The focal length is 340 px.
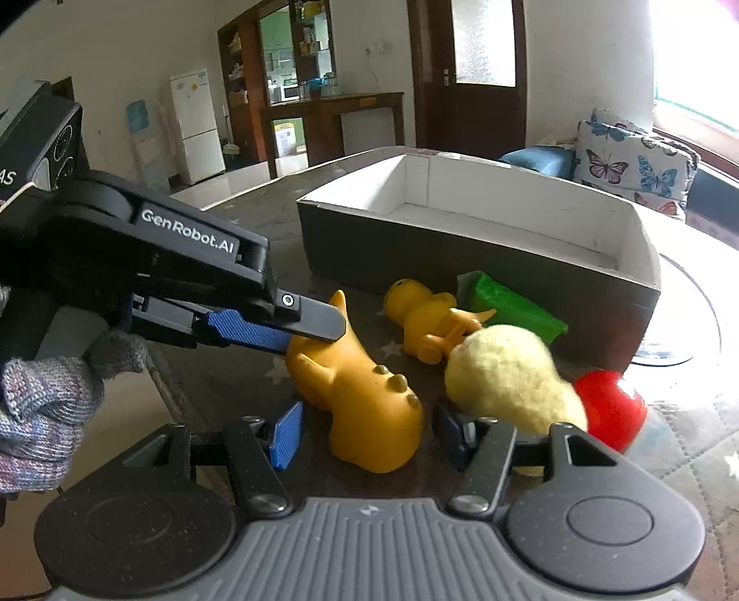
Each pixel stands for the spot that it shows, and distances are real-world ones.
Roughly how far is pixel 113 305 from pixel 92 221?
1.92 inches

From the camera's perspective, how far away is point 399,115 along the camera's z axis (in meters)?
2.258

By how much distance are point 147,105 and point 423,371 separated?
4662 millimetres

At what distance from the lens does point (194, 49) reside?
2915 mm

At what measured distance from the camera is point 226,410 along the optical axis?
19.8cm

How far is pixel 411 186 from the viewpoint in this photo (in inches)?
15.84

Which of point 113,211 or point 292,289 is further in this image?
point 292,289

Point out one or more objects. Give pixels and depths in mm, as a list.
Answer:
- yellow rubber duck (430, 319): 199 mm
- green block (508, 305): 188 mm
- fuzzy yellow chick (508, 379): 135 mm
- big grey box (481, 241): 197 mm
- orange dinosaur toy (365, 393): 139 mm
- red ball (608, 409): 148 mm

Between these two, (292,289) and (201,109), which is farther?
(201,109)

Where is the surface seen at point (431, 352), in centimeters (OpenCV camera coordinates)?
(3.5, 1.9, 19.6)

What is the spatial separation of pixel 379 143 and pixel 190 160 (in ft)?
7.831

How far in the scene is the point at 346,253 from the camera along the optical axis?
27.2 centimetres

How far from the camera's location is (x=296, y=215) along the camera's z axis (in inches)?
17.40

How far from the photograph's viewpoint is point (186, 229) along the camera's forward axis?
3.74 inches

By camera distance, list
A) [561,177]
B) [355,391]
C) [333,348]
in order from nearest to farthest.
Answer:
[355,391], [333,348], [561,177]

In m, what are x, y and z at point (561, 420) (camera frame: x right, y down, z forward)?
(0.082, 0.043, 0.126)

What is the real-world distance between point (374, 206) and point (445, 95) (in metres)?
2.397

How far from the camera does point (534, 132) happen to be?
5.488ft
